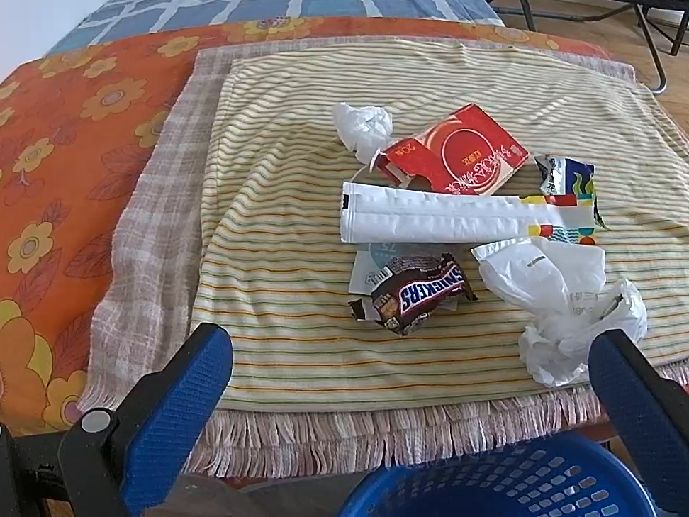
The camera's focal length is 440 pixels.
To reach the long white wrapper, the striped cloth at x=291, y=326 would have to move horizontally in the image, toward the right.
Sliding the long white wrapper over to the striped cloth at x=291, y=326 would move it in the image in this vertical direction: down.
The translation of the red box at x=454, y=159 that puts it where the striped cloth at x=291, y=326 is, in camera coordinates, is 5 inches left, 5 inches down and 3 inches back.
